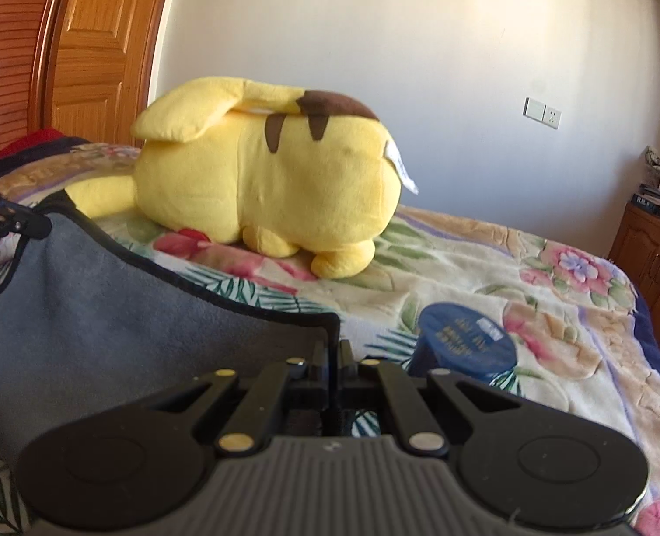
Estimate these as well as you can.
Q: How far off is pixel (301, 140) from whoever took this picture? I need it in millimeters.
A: 357 millimeters
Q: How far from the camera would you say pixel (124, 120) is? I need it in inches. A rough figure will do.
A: 51 inches
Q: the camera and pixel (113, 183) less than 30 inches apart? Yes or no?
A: yes
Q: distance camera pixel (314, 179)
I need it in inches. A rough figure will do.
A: 14 inches
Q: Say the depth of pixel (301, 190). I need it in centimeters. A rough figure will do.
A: 36 centimeters
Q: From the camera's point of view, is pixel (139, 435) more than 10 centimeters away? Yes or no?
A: no
